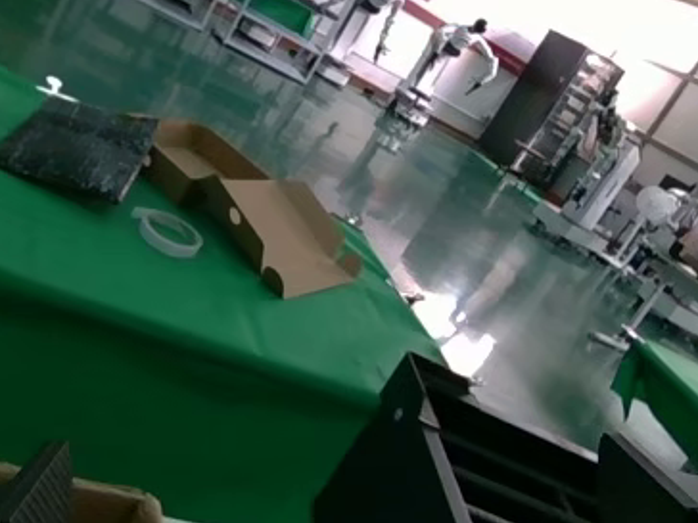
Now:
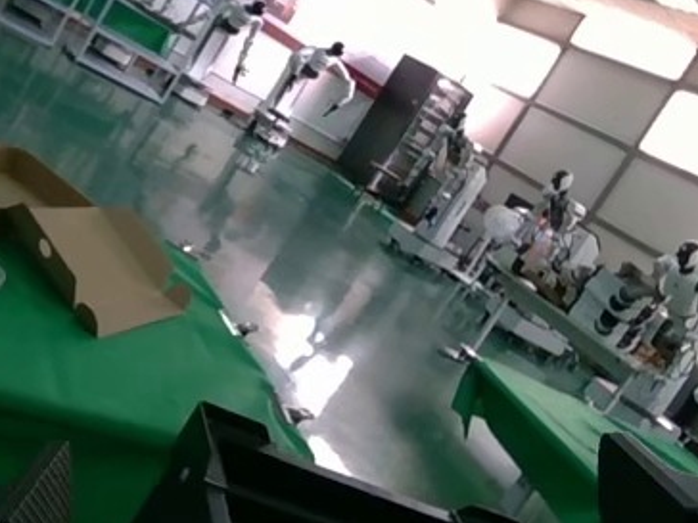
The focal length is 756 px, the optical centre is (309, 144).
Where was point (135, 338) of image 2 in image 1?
[315, 301]
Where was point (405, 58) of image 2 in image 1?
[551, 34]
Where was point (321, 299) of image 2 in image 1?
[463, 278]
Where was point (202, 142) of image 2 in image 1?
[344, 121]
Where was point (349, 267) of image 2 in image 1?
[493, 247]
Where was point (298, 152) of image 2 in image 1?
[439, 131]
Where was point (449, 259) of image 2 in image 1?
[598, 242]
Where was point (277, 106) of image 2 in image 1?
[418, 85]
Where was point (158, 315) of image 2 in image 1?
[332, 281]
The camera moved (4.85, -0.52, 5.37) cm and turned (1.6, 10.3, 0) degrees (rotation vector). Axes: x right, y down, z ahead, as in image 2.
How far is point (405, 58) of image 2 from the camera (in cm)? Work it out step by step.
Match in image 1: (551, 34)
Lens distortion: small
Corrected for the turn = (551, 34) rotated by (-1.6, -10.3, 0) degrees = (407, 59)
Disparity in x = 407 - 405 = 2 px, too small to triangulate
Depth by eye ~ 951.7 cm
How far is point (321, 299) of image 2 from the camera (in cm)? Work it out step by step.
Match in image 1: (463, 278)
Lens distortion: small
Corrected for the turn = (463, 278) rotated by (-1.6, -10.3, 0) degrees = (325, 297)
Disparity in x = 325 - 321 = 4 px, too small to triangulate
Depth by eye ~ 468.7 cm
